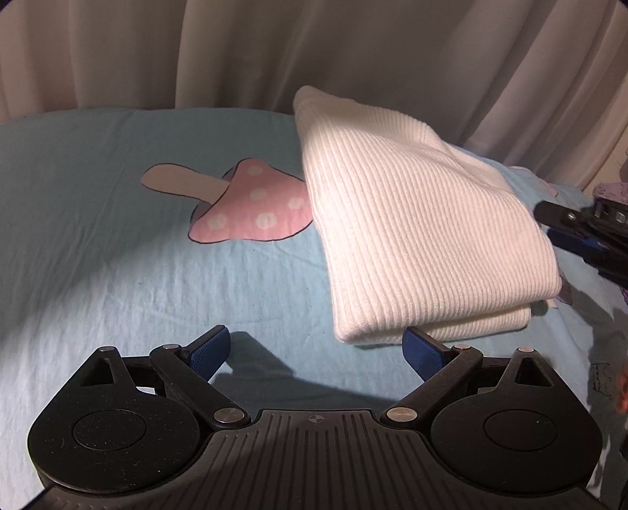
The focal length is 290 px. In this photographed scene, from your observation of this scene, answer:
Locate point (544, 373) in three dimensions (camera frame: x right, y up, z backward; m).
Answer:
(0.074, -0.037, -0.066)

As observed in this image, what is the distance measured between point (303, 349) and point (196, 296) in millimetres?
70

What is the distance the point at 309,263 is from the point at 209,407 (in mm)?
140

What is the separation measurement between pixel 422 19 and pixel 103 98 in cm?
47.6

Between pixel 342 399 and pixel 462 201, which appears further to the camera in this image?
pixel 462 201

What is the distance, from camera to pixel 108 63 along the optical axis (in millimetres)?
258

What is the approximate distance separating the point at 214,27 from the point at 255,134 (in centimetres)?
16.9

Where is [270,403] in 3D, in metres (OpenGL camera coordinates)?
(-0.022, -0.075, -0.138)

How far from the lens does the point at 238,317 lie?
16.2 centimetres

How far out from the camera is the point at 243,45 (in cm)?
31.0

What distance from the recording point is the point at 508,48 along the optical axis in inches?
11.94

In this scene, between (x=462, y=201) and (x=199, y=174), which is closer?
(x=462, y=201)

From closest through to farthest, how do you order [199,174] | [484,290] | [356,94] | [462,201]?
[484,290]
[462,201]
[199,174]
[356,94]

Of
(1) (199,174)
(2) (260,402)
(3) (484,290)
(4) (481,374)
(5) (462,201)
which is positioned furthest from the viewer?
(1) (199,174)

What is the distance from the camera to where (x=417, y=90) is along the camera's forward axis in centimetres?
39.6

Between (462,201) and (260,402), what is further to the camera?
(462,201)

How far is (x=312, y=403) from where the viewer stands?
0.142 meters

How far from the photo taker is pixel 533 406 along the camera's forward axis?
5.1 cm

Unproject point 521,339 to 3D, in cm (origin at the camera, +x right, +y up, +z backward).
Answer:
(18.3, -7.1, -20.2)

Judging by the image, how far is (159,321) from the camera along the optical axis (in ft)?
0.489

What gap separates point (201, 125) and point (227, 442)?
31.3 centimetres

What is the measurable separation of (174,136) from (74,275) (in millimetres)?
177

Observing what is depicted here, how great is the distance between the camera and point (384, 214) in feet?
0.579
